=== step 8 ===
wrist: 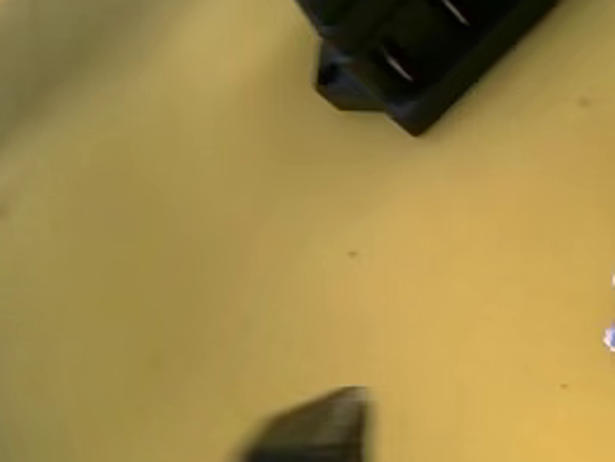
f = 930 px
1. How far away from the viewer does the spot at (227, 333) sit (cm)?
20.7 centimetres
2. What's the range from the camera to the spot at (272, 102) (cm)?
22.6 centimetres
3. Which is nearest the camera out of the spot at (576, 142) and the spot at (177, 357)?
the spot at (576, 142)
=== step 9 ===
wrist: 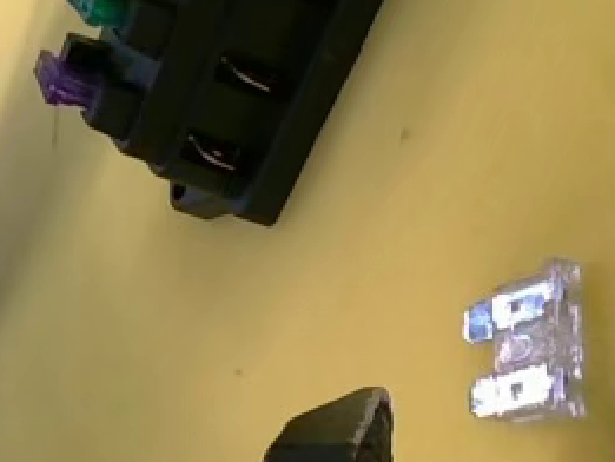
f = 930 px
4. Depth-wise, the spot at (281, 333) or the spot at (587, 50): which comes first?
the spot at (587, 50)
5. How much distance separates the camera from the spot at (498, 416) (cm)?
11.1 centimetres
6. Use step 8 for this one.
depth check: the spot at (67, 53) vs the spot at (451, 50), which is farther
the spot at (67, 53)
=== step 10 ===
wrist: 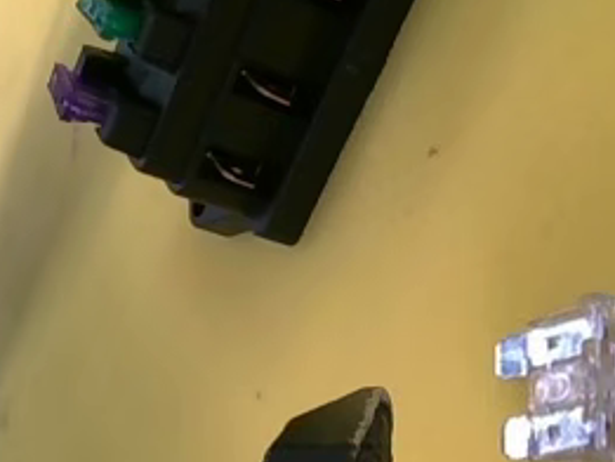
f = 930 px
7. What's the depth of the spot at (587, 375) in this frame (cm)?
9.8 centimetres
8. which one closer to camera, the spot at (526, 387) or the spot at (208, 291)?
the spot at (526, 387)
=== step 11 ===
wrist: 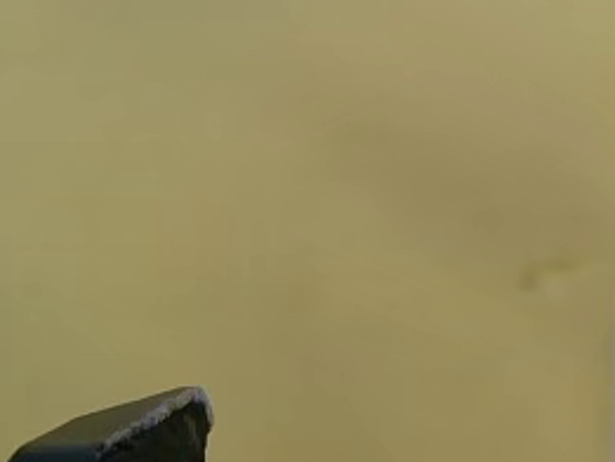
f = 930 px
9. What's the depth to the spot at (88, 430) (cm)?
8.3 centimetres
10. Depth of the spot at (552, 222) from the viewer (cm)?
20.2 centimetres
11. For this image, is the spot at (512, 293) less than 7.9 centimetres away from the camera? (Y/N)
N
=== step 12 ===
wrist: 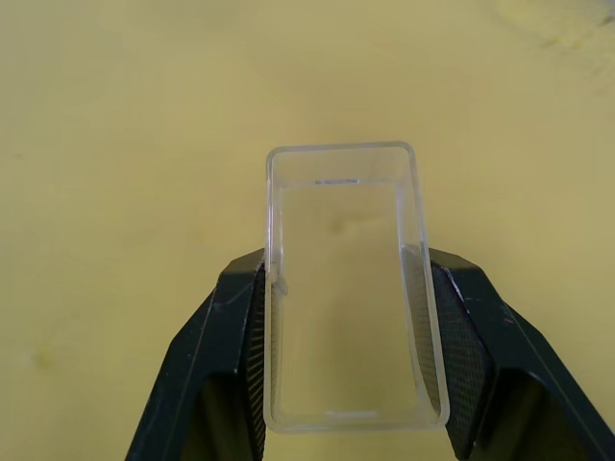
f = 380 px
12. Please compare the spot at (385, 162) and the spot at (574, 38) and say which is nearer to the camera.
the spot at (385, 162)
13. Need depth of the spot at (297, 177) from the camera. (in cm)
10.8 centimetres
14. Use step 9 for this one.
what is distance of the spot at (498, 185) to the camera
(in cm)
12.4 centimetres
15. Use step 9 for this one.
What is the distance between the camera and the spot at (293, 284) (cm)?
16.2 centimetres
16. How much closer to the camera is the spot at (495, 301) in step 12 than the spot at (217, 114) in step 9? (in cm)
9.9 centimetres
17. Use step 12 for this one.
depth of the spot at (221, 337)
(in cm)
6.4 centimetres
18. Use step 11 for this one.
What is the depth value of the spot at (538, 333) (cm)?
18.4 centimetres
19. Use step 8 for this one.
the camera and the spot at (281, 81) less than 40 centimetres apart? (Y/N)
Y
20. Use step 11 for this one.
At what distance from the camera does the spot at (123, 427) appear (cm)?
8.3 centimetres
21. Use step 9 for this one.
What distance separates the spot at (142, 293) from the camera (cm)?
21.0 centimetres
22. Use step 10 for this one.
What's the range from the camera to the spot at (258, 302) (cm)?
17.1 centimetres
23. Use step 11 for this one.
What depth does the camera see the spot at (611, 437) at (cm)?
16.7 centimetres
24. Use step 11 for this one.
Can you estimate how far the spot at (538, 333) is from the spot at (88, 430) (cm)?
12.1 centimetres
